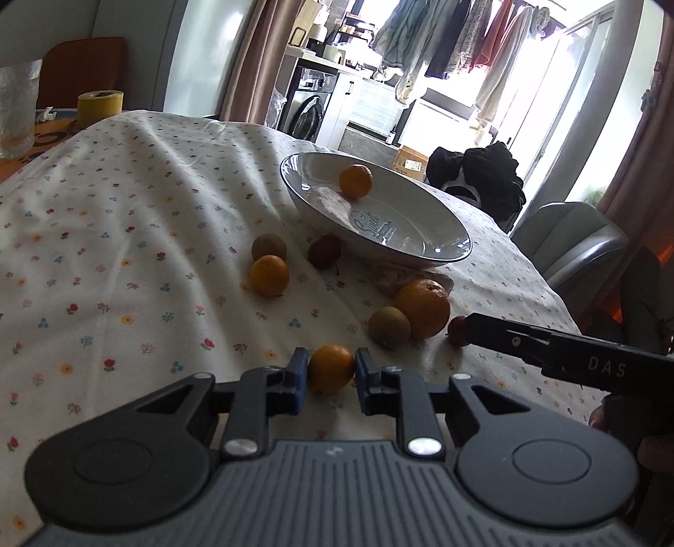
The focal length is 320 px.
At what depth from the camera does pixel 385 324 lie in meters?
0.189

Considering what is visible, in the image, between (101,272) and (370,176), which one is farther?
(370,176)

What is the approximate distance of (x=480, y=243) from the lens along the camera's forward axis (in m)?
0.403

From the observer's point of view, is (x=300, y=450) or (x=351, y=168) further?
(x=351, y=168)

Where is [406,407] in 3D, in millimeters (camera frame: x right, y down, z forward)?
(19, 33, 76)

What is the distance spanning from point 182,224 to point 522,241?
1.160 meters

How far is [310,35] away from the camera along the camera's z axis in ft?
5.304

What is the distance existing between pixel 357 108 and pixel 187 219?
2775mm

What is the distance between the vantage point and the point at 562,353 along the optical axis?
0.361ft

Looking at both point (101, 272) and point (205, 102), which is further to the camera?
point (205, 102)

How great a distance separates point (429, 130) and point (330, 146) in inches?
34.65

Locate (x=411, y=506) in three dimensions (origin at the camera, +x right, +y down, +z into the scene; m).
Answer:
(0.014, 0.039, 0.042)

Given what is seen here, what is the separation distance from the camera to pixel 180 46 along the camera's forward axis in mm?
642

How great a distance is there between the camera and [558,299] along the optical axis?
1.222 ft

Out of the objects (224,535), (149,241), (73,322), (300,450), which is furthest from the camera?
(149,241)

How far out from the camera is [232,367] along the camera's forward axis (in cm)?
14.9

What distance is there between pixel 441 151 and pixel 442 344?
1166 millimetres

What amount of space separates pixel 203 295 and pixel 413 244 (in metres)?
0.218

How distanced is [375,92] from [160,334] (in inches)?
113.05

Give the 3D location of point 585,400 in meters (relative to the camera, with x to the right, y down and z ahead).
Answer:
(0.258, 0.122, 0.222)

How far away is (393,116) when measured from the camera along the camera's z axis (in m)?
2.507

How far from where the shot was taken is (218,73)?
0.887m

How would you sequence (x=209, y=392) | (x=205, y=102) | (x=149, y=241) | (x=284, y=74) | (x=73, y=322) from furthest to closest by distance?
(x=284, y=74)
(x=205, y=102)
(x=149, y=241)
(x=73, y=322)
(x=209, y=392)
